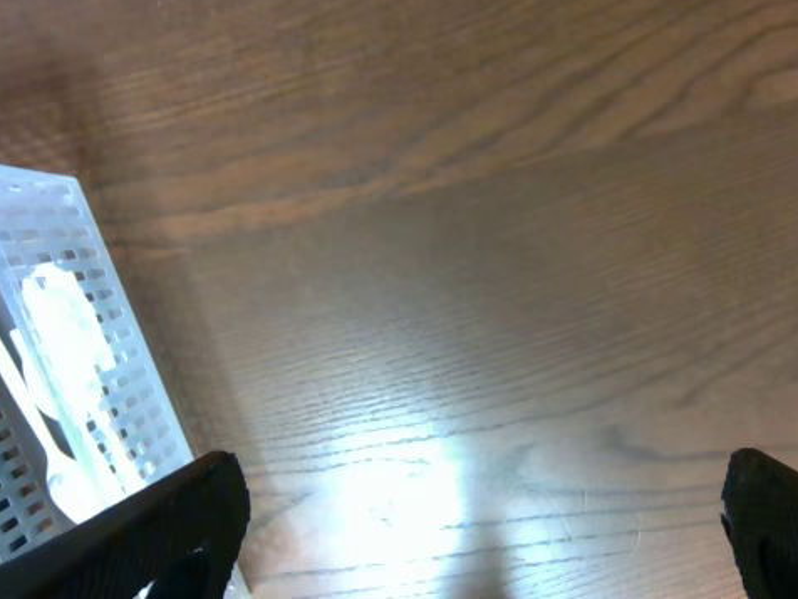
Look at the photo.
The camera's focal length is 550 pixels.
Do we move right or left to line up with the white plastic utensil near 74,495?
A. left B. right
A. left
Quick one: in the hand's frame, is the white plastic utensil near 74,495 up or down from the tool line, and how far?
A. 20.7 centimetres up B. 20.7 centimetres down
B. 20.7 centimetres down
How far is the white plastic utensil near 74,495 from where the picture was taken?
A. 54.4 centimetres B. 25.0 centimetres C. 36.9 centimetres
C. 36.9 centimetres
